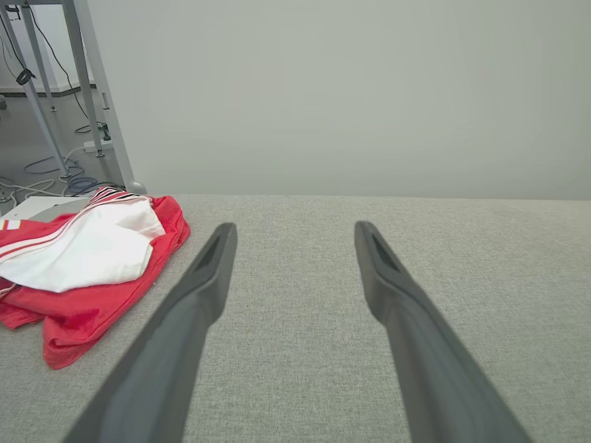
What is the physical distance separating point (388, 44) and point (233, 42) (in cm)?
28.3

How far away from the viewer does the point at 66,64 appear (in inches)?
90.58

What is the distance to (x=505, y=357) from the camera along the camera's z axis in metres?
0.243

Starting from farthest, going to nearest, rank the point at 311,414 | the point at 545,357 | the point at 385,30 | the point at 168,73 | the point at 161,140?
1. the point at 161,140
2. the point at 168,73
3. the point at 385,30
4. the point at 545,357
5. the point at 311,414

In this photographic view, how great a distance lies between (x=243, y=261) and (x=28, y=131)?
2.148 metres

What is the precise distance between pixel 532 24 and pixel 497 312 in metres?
0.531

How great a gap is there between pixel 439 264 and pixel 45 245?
390 mm

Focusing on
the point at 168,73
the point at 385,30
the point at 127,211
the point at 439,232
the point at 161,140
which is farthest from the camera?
the point at 161,140

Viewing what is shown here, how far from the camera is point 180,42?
1.765 ft

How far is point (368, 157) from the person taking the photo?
657mm

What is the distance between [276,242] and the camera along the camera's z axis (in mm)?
352

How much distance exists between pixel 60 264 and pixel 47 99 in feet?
9.542

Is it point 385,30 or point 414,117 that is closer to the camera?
point 385,30

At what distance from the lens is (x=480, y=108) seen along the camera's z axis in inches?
23.23

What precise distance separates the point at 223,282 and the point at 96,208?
0.271 metres

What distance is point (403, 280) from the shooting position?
0.259 feet

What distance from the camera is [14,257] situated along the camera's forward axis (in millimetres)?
243

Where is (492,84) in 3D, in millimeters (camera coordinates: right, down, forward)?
(372, -259, 563)

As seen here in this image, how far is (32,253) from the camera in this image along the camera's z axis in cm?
25.1

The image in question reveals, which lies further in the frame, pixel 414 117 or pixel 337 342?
pixel 414 117

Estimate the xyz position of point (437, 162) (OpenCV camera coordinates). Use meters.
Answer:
(0.307, -0.129, 0.658)

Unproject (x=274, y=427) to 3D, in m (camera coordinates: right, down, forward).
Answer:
(-0.014, 0.136, 0.199)

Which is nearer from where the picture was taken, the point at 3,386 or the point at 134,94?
the point at 3,386
